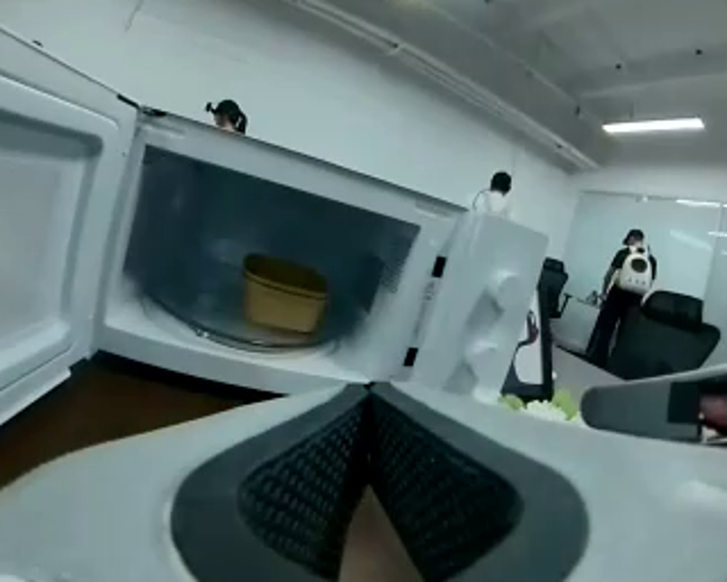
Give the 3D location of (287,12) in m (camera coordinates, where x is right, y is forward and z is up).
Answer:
(-0.852, 2.832, 2.896)

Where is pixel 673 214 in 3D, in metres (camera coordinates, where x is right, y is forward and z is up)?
(4.156, 3.545, 0.821)

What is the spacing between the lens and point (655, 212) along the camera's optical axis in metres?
3.775

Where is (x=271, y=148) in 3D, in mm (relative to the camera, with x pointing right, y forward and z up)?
(-85, 287, 127)

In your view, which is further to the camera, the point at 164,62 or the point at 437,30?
the point at 437,30

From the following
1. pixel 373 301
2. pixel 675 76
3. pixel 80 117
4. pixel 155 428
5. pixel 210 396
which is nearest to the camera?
pixel 80 117

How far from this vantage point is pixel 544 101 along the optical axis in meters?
3.787

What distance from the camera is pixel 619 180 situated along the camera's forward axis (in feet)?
13.957

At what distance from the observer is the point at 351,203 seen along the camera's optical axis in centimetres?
32.2

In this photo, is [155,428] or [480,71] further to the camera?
[480,71]

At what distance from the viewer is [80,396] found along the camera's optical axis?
25.5 centimetres

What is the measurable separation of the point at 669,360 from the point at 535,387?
1534 mm

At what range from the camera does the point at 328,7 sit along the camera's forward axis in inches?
101.98

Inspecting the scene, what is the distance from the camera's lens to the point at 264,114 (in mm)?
3147

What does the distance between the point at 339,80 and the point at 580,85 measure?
3363 millimetres

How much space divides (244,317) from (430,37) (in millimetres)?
3974

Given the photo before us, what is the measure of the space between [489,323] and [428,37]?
12.973 feet

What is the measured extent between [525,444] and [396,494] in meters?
0.046

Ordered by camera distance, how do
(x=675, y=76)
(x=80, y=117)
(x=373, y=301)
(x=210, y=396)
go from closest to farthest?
(x=80, y=117) < (x=210, y=396) < (x=373, y=301) < (x=675, y=76)

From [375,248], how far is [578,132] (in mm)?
5320

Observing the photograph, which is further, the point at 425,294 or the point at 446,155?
the point at 446,155

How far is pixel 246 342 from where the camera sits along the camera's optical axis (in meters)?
0.373

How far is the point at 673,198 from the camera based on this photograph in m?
3.543
